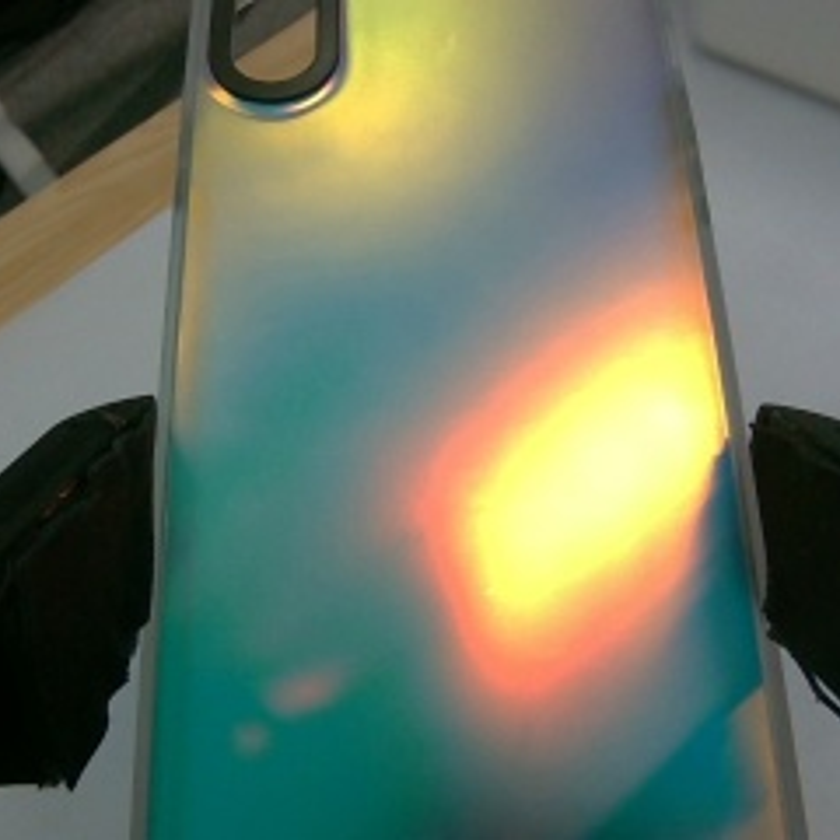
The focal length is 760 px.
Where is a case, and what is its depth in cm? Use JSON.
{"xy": [463, 435], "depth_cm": 8.4}
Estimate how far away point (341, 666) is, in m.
0.079
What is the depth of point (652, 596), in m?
0.083
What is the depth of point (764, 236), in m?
0.281
